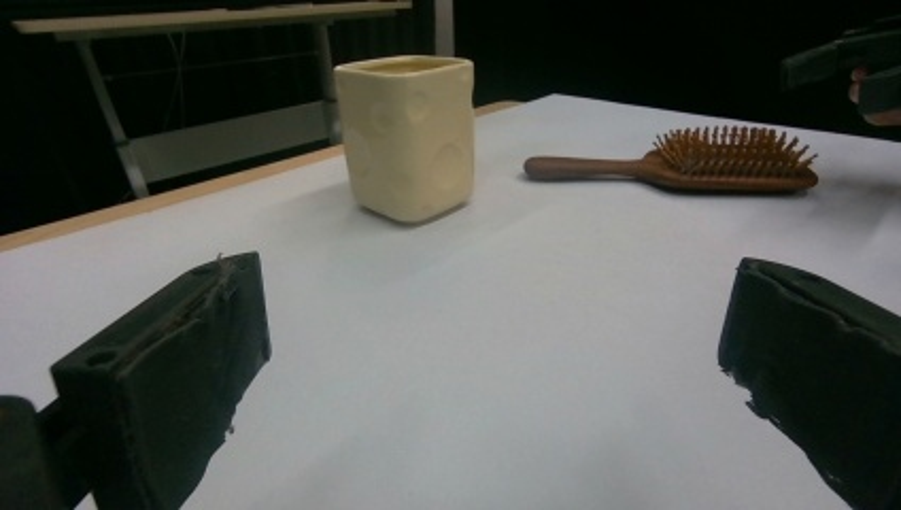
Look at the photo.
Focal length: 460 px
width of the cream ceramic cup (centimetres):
9.6
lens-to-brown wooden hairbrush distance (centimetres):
38.3
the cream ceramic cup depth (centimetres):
30.7
